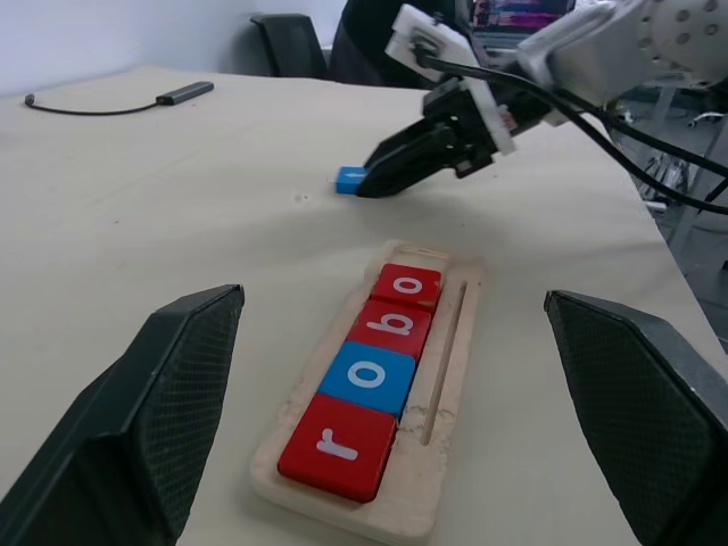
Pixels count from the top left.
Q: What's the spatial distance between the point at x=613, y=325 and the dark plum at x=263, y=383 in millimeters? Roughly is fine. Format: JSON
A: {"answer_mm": null}
